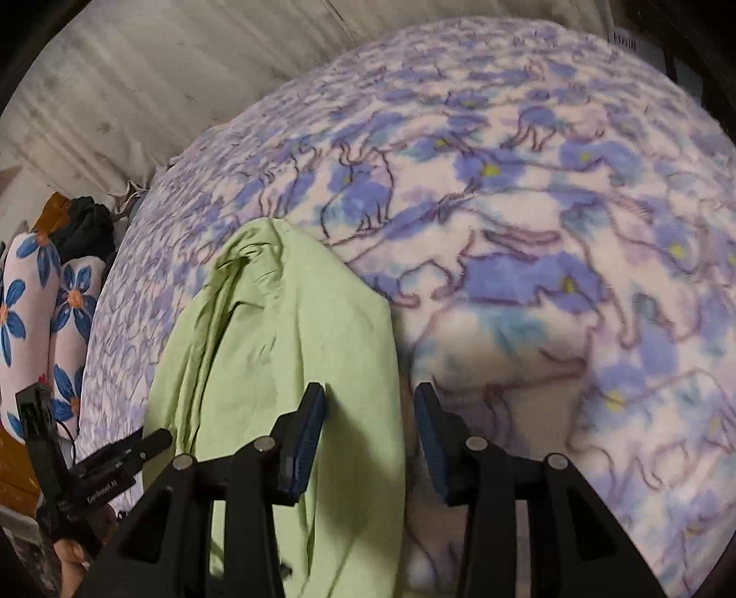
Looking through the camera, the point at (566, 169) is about 16 centimetres away.
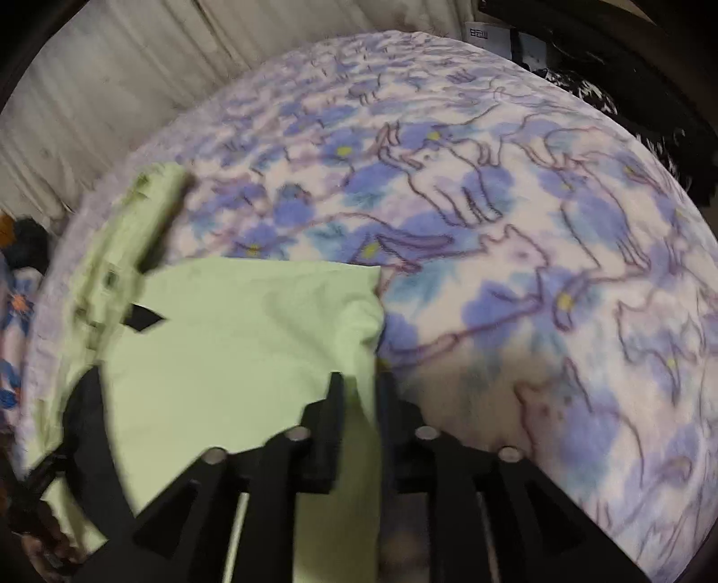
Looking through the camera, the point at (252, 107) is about 35 centimetres away.
